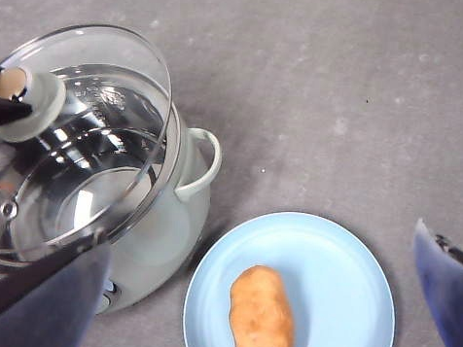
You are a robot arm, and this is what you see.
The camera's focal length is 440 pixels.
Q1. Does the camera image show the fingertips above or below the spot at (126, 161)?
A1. Below

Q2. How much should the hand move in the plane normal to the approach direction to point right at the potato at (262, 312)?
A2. 0.1in to the left / 7.7in down

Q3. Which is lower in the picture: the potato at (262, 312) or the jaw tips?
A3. The potato at (262, 312)

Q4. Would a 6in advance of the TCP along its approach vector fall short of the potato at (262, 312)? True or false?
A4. True

